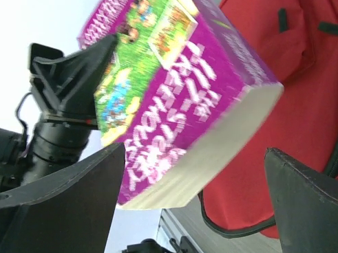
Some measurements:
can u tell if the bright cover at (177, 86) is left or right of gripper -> left
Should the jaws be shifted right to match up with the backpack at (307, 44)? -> yep
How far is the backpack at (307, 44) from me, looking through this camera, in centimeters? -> 29.2 centimeters
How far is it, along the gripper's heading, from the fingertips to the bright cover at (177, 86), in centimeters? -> 4.3 centimeters
